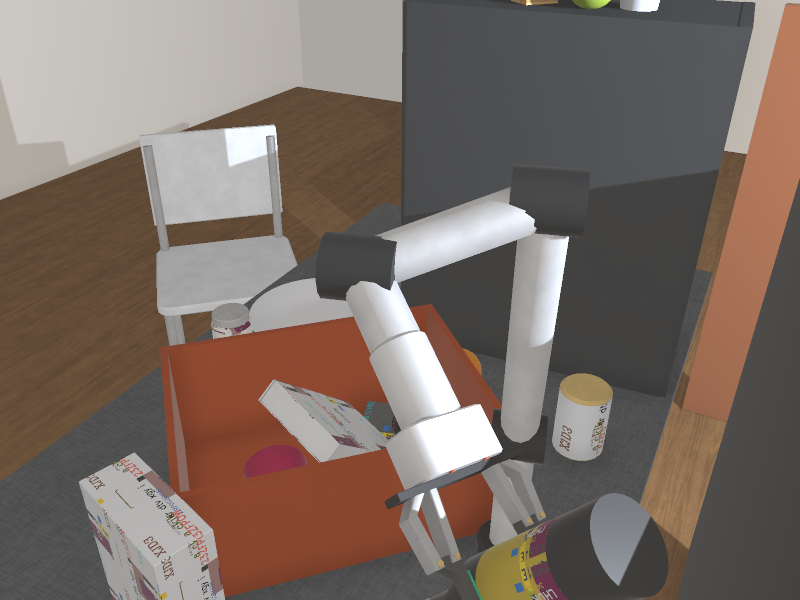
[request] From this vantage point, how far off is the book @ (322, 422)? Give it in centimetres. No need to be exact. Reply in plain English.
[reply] The photo places the book @ (322, 422) at a depth of 90 cm.
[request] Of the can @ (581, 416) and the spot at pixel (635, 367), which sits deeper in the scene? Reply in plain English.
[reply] Between the can @ (581, 416) and the spot at pixel (635, 367), the more distant from the lens is the spot at pixel (635, 367).
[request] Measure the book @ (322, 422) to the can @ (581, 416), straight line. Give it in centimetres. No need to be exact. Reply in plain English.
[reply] The estimated distance from the can @ (581, 416) to the book @ (322, 422) is 37 cm.
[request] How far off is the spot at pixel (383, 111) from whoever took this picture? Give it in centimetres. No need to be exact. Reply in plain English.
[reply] The z-distance from the camera to the spot at pixel (383, 111) is 547 cm.
